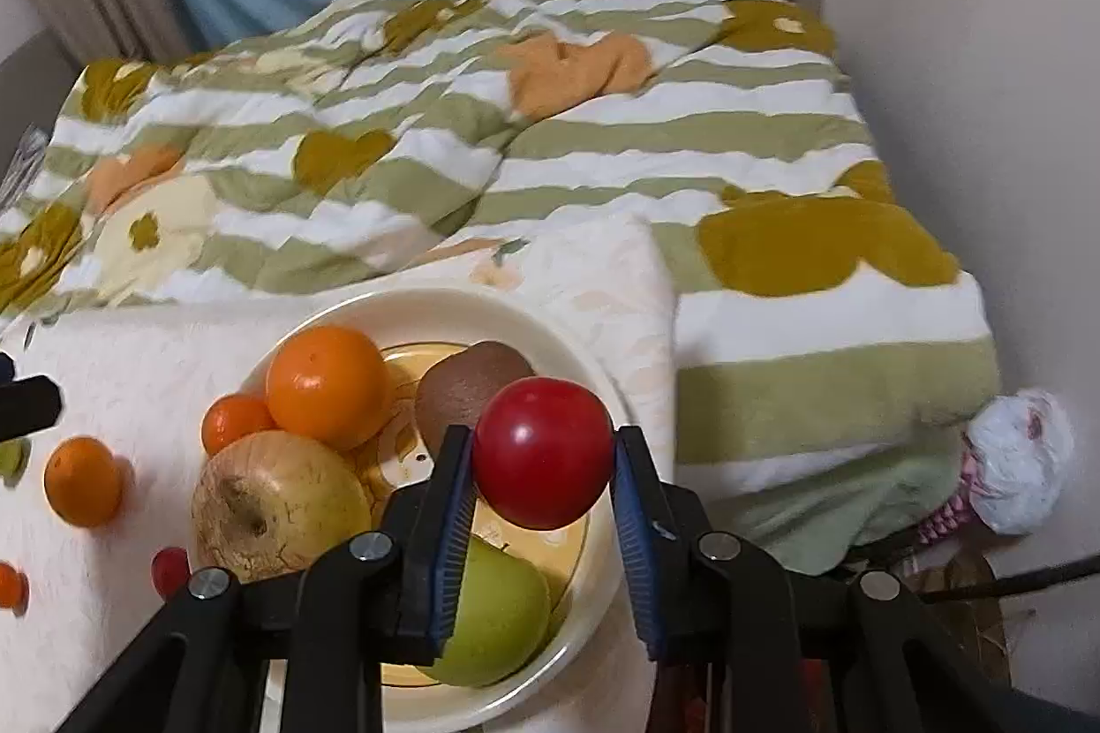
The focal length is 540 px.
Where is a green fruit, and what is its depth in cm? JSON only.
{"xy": [501, 623], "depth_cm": 14.6}
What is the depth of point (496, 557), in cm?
15.9
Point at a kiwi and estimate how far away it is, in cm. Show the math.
Pixel: (457, 388)
Endpoints: (417, 425), (511, 347)
Apparent span = √((511 − 417)² + (425 − 347)²) = 122 px
Physical span ≈ 4.9 cm
Distance = focal length × physical span / apparent span = 540 × 4.9 / 122 = 21.7 cm
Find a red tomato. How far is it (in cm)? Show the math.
Pixel: (540, 455)
Endpoints: (532, 528), (554, 378)
Apparent span = √((554 − 532)² + (528 − 378)²) = 152 px
Physical span ≈ 3.3 cm
Distance = focal length × physical span / apparent span = 540 × 3.3 / 152 = 11.7 cm
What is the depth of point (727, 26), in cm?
76.7
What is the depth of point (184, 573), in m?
0.19
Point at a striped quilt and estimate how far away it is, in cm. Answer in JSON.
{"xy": [384, 132], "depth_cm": 74.4}
